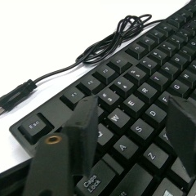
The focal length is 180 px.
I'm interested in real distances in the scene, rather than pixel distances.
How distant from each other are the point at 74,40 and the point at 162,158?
0.18m

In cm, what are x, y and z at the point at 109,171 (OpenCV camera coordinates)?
(0.8, 4.7, 11.4)

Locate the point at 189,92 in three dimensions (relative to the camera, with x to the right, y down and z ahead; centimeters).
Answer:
(8.5, -0.5, 15.5)

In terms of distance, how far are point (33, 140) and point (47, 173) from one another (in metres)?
0.08

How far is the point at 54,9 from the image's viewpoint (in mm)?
286

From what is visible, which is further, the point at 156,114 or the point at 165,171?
the point at 156,114

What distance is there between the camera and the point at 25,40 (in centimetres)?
23.6

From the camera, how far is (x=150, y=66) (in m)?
0.17

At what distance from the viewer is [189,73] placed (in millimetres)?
164

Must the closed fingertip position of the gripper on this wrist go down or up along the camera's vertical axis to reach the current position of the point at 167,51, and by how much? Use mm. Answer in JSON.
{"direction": "up", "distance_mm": 57}

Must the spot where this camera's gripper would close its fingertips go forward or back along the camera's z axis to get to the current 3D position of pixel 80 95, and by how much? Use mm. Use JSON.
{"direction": "forward", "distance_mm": 38}

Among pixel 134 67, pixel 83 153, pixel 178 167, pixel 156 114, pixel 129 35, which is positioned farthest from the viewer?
pixel 129 35

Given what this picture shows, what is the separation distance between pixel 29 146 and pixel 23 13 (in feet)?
0.75

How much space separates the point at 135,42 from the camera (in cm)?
19.8

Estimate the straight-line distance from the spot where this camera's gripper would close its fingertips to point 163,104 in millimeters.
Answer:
46

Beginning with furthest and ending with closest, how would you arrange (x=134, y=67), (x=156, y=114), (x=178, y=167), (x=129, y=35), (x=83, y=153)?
(x=129, y=35), (x=134, y=67), (x=156, y=114), (x=178, y=167), (x=83, y=153)

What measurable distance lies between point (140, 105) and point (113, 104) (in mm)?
22

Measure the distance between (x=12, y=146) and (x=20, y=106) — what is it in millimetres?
39

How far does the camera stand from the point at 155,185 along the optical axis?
0.362 ft

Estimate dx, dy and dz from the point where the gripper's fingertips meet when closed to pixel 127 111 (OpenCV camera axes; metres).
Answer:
(0.002, 0.004, 0.033)

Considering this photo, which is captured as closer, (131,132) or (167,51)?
(131,132)

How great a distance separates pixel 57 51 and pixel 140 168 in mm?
166

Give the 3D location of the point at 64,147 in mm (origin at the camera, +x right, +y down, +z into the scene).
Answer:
(-12, 18, 66)

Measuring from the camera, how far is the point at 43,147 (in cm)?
6.7

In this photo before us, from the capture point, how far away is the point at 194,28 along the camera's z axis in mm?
209

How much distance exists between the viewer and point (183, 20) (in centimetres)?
21.9

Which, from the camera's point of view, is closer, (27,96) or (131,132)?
(131,132)
